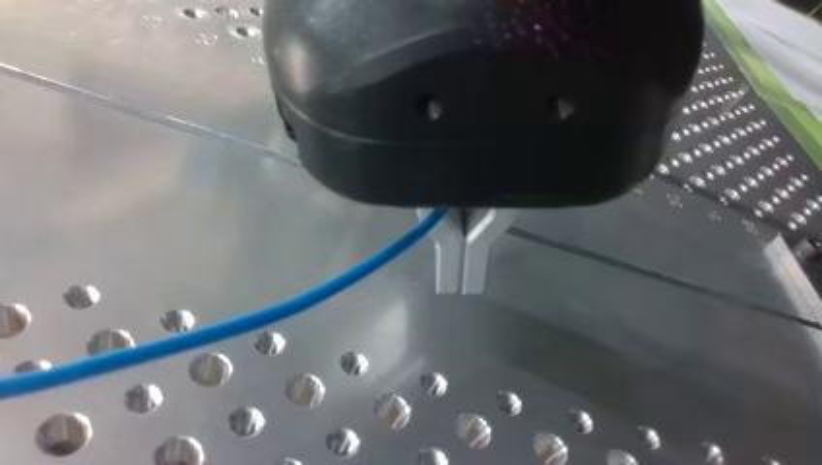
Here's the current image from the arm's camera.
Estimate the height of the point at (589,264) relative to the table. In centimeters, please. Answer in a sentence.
Measured up from the table, the point at (589,264) is at 0.0 cm.
